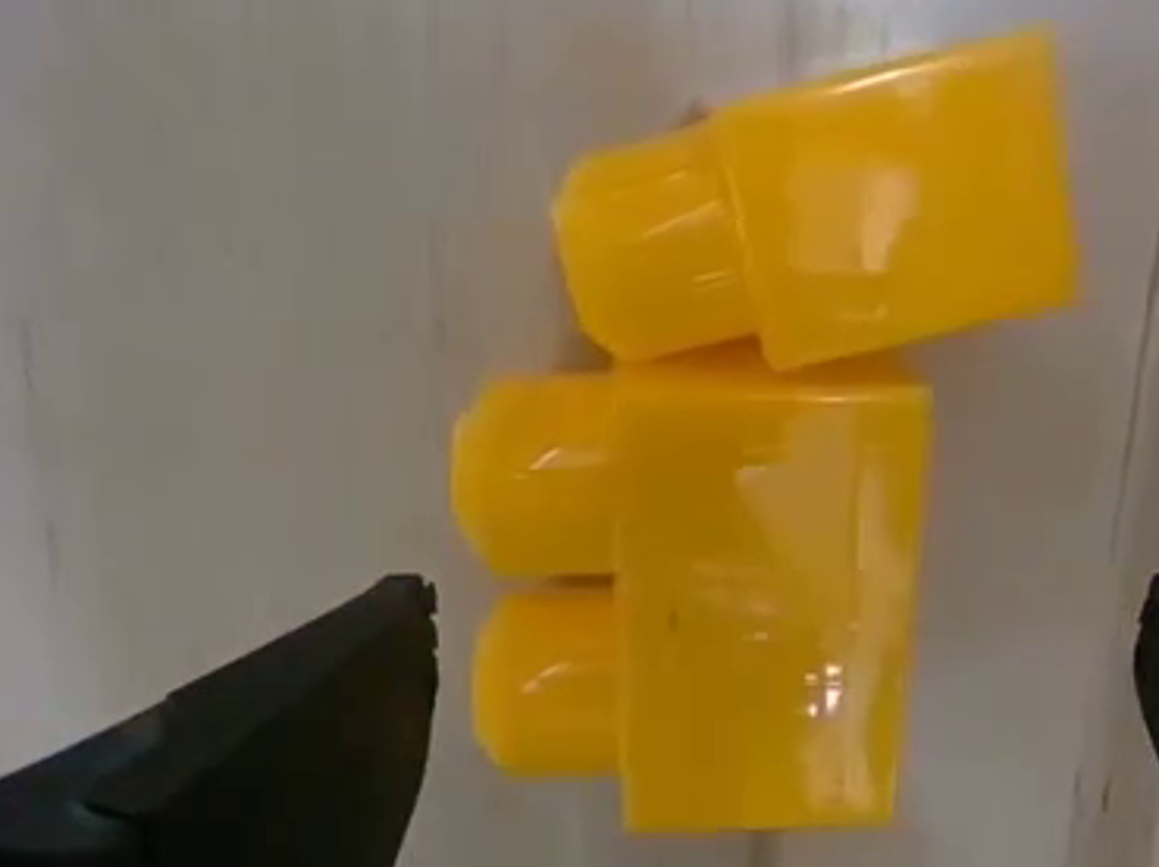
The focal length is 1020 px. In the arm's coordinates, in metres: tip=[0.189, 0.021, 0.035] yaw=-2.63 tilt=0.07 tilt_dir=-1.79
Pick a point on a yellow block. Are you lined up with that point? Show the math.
Yellow block: pixel (834, 223)
Going straight down, the gripper lands at: (777, 556)
Error right in the picture ≈ 0.006 m
Error up in the picture ≈ 0.040 m
Picture right, in the arm's axes = (cos(yaw), sin(yaw)) = (cos(-2.63), sin(-2.63)) = (-0.872, -0.490)
Picture up, in the arm's axes = (-sin(yaw), cos(yaw)) = (0.490, -0.872)
Move = error right × picture right + error up × picture up = 0.006 × (-0.872, -0.490) + 0.040 × (0.490, -0.872) = (0.014, -0.038) m
New position = tip + move = (0.189, 0.021) + (0.014, -0.038) = (0.203, -0.017) m
Distance to move = √(0.014² + (-0.038)²) = 0.040 m
Lined up (within 0.02 m)? 0.040 ≥ 0.02, so no
